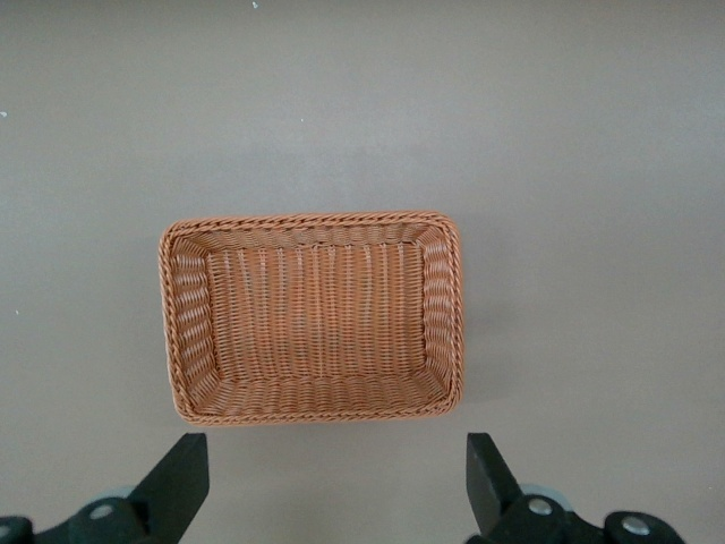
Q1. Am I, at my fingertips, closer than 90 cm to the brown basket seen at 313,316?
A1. yes

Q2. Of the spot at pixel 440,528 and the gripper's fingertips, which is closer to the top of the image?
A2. the gripper's fingertips

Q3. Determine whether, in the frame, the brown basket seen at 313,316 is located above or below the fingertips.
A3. above

